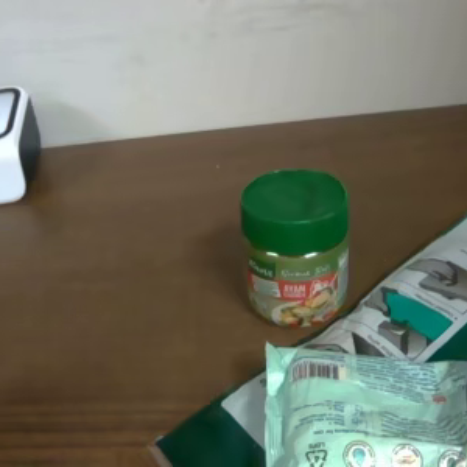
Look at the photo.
As a diptych made by cutting this image in two, which panel omits the packet @ (x=363, y=411), right or left? -> Left.
Cropping away the lower part of the picture bit by bit, which of the packet @ (x=363, y=411) or the green ribbed lid is the last to remain? -> The green ribbed lid.
